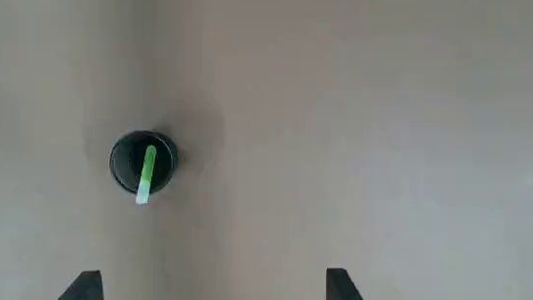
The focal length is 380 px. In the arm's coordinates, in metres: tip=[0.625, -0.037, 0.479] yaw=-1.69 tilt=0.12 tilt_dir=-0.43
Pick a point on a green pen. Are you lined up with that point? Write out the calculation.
Green pen: at (143, 195)
Spot straight below the gripper: (224, 171)
Gap right in the image ≈ -0.111 m
Gap up in the image ≈ -0.022 m
Image right, in the arm's axes = (cos(yaw), sin(yaw)) = (cos(-1.69), sin(-1.69)) = (-0.119, -0.993)
Image up, in the arm's axes = (-sin(yaw), cos(yaw)) = (0.993, -0.119)
Move = gap right * image right + gap up * image up = -0.111 * (-0.119, -0.993) + (-0.022) * (0.993, -0.119) = (-0.009, 0.113) m
New position = tip + move = (0.625, -0.037) + (-0.009, 0.113) = (0.616, 0.076) m
Distance to move = sqrt((-0.009)^2 + 0.113^2) = 0.113 m
Lined up (within 0.02 m)? 0.113 >= 0.02, so no
